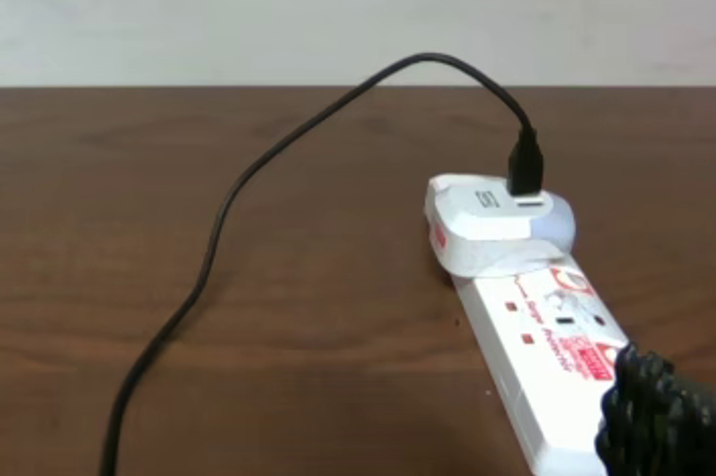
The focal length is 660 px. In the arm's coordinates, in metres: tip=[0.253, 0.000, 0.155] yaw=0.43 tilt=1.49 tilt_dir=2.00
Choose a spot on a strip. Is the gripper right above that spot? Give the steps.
Strip: at (548, 346)
Where the gripper would land: below the picture
Error right in the picture ≈ 0.125 m
Error up in the picture ≈ 0.163 m
Picture right, in the arm's axes = (cos(yaw), sin(yaw)) = (cos(0.43), sin(0.43)) = (0.909, 0.417)
Picture up, in the arm's axes = (-sin(yaw), cos(yaw)) = (-0.417, 0.909)
Move = error right × picture right + error up × picture up = 0.125 × (0.909, 0.417) + 0.163 × (-0.417, 0.909) = (0.046, 0.200) m
Goal = tip + move = (0.253, 0.000) + (0.046, 0.200) = (0.299, 0.200) m
Length of the move = √(0.046² + 0.200²) = 0.205 m
Lined up (within 0.02 m)? 0.205 ≥ 0.02, so no
